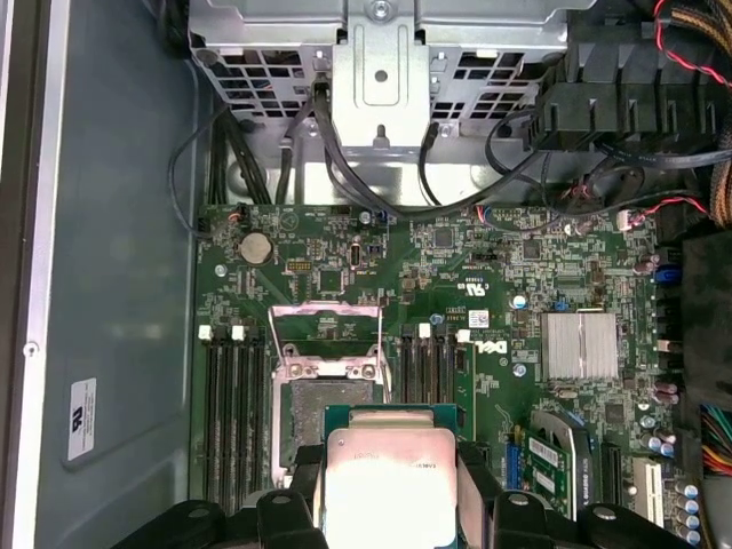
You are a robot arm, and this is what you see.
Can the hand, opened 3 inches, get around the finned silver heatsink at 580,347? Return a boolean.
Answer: True
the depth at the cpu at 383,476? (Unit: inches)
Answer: 5.5 inches
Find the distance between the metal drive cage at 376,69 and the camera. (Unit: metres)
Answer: 0.224 metres
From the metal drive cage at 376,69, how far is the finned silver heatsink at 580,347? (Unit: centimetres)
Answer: 20.4 centimetres
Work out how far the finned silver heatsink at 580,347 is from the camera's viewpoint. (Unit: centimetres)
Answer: 28.3 centimetres
